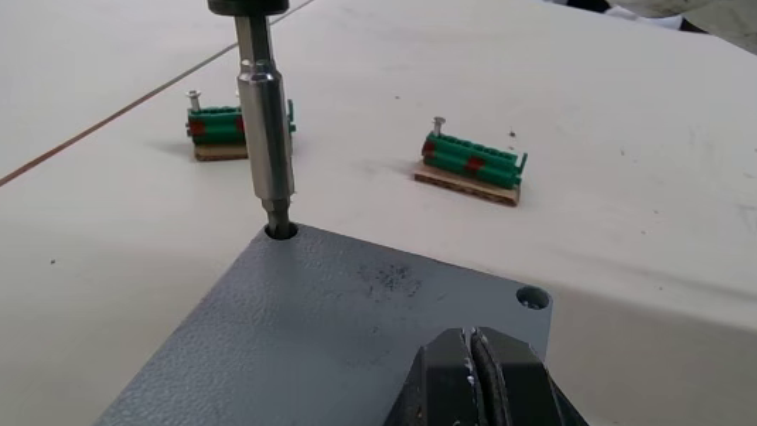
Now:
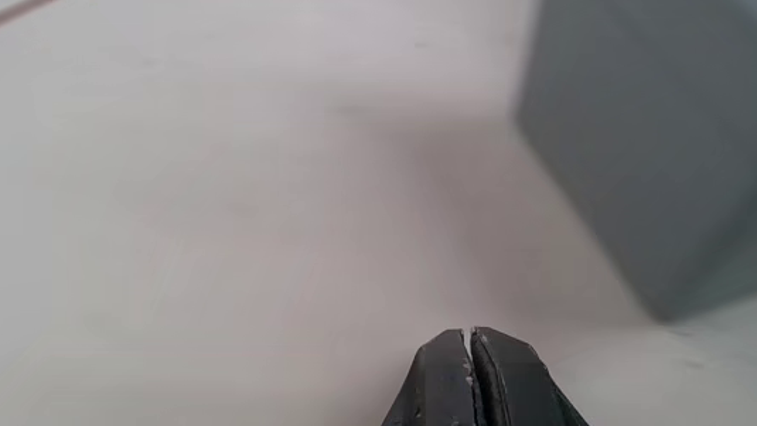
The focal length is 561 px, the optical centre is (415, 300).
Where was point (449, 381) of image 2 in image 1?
on the gripper
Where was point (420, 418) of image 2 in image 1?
on the gripper
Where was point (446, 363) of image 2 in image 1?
on the gripper
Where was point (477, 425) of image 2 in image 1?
on the gripper
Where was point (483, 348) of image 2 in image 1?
on the gripper
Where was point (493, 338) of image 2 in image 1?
on the gripper
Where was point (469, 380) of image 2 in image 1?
on the gripper
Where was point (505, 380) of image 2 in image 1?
on the gripper
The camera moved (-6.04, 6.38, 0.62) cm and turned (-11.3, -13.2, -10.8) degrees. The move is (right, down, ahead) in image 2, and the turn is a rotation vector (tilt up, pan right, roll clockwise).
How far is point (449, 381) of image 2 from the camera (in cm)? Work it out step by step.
In image 1: it moves with the camera, so can't triangulate
Depth by eye ≈ 7.5 cm
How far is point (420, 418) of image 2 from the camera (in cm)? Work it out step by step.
In image 1: it moves with the camera, so can't triangulate
Depth by eye ≈ 6.9 cm
